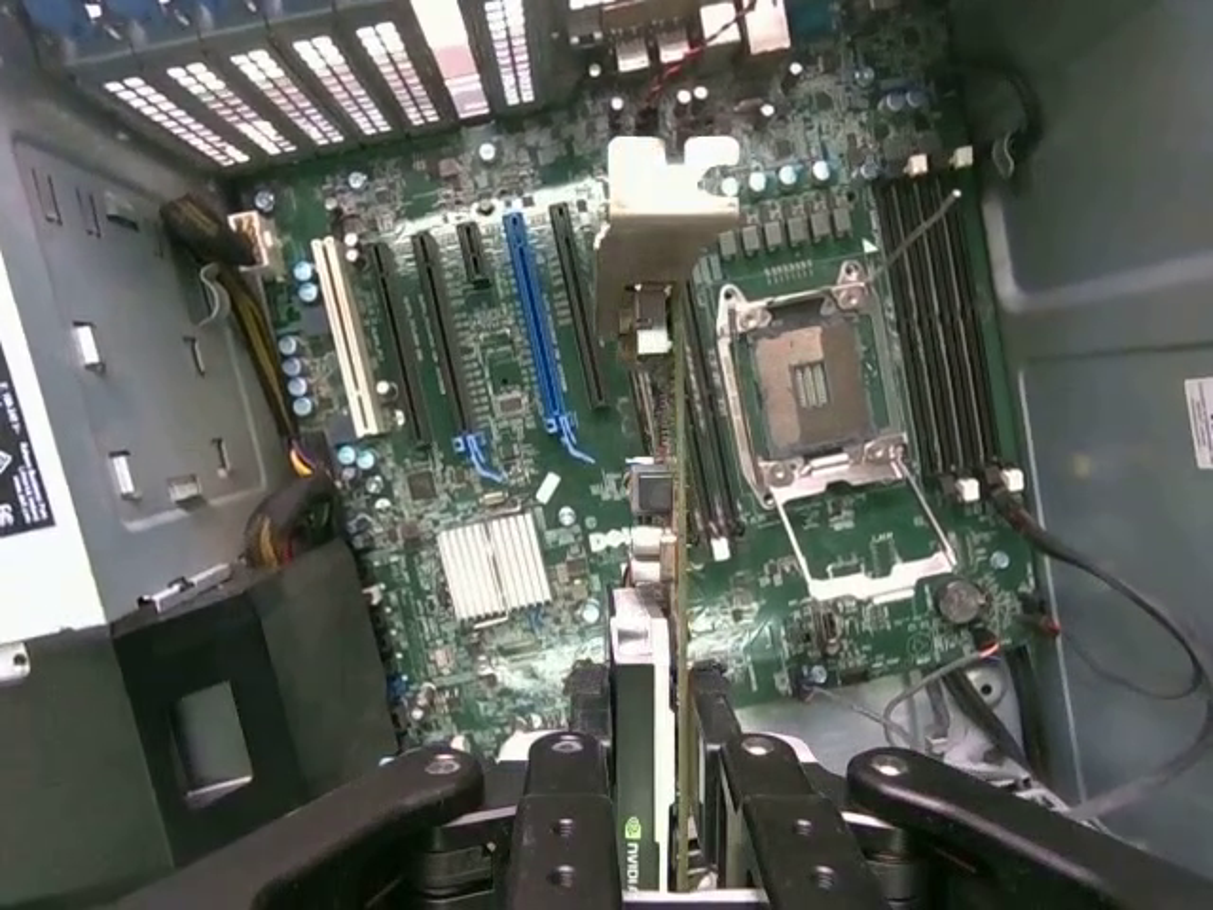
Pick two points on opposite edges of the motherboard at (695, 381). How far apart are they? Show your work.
Physical span: about 30.9 cm
Opposite edges: (330, 456), (995, 320)
Span in pixels = sqrt((995 - 330)^2 + (456 - 320)^2) = 679 px
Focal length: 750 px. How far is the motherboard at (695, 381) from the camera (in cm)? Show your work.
Depth = focal length * physical span / span in pixels = 750 * 30.9 / 679 = 34.1 cm
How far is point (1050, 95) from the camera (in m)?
0.282
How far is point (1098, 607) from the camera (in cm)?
31.5
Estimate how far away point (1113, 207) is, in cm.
26.3
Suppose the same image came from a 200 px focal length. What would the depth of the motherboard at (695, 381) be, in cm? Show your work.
Depth = focal length * physical span / span in pixels = 200 * 30.9 / 679 = 9.1 cm
